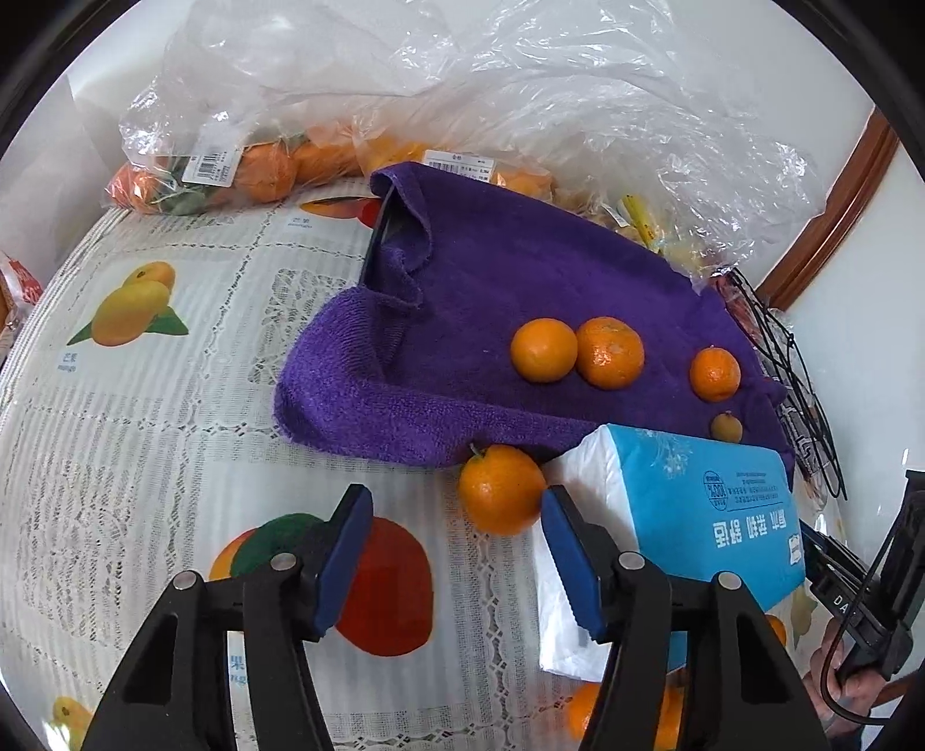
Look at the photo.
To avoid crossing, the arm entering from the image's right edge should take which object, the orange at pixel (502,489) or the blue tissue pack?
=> the blue tissue pack
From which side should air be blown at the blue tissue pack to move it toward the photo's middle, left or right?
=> right
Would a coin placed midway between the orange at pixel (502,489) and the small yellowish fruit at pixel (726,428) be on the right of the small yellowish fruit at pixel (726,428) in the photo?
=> no
